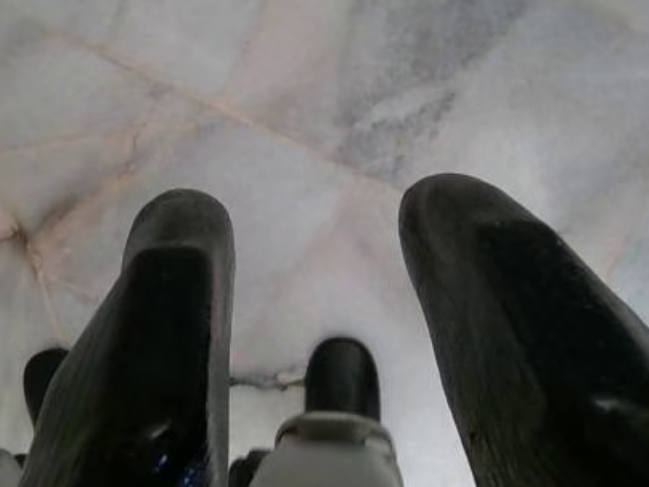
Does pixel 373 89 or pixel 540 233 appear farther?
pixel 373 89

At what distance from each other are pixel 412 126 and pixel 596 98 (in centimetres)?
18.2

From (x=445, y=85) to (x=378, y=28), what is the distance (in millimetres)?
92

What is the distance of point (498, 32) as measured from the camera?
0.67 meters

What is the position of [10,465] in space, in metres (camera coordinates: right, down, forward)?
(-0.209, 0.148, 0.418)

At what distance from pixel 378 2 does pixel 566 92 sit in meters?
0.21

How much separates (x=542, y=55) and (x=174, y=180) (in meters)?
0.40

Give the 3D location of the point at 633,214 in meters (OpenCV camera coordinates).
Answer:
(0.298, -0.029, 0.668)

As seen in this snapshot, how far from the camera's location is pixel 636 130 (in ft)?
2.20

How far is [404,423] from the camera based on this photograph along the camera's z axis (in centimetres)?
66.1

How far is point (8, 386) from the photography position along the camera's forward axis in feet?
2.18

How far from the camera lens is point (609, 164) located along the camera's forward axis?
0.67 meters

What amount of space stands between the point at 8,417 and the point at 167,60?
0.42 meters

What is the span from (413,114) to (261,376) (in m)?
0.31

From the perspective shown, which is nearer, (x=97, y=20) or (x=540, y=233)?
(x=540, y=233)

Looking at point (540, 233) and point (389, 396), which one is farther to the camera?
point (389, 396)

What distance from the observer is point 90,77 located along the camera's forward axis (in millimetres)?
676

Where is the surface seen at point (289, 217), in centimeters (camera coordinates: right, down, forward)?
(-3.7, -2.6, 66.8)

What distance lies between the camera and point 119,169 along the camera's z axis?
0.67m

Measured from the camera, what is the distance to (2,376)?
66.5 cm

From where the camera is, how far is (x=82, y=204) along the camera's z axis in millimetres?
669
